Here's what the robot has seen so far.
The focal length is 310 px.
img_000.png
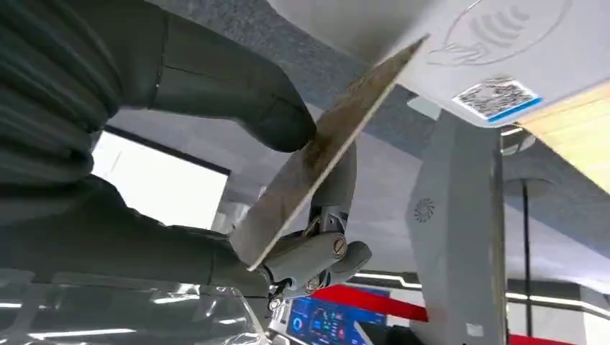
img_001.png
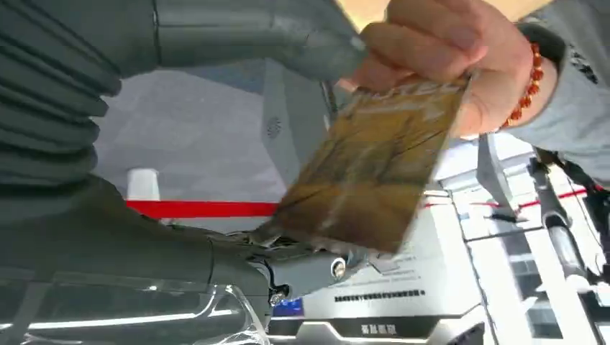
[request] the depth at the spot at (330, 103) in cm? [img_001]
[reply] 173
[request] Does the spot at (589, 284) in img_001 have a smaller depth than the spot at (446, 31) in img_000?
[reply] no
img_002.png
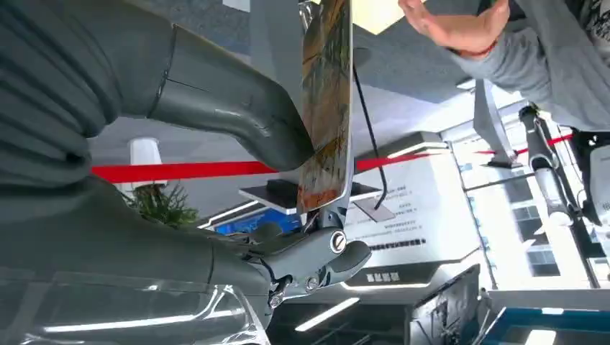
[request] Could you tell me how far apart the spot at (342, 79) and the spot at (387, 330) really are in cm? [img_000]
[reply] 104
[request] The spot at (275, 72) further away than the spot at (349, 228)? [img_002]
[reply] no
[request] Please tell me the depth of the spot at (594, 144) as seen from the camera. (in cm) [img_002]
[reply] 145
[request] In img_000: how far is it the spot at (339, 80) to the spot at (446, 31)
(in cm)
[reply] 139
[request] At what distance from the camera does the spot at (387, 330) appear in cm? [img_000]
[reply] 101
